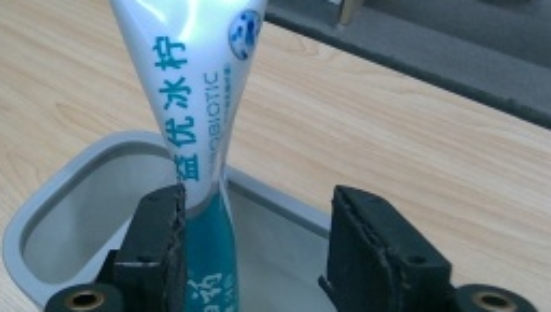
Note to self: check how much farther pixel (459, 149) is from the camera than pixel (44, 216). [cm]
19.1 centimeters
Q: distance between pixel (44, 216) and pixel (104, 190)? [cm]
3.0 centimeters
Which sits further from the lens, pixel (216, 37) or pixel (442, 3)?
pixel (442, 3)
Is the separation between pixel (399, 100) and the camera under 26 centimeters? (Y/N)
N
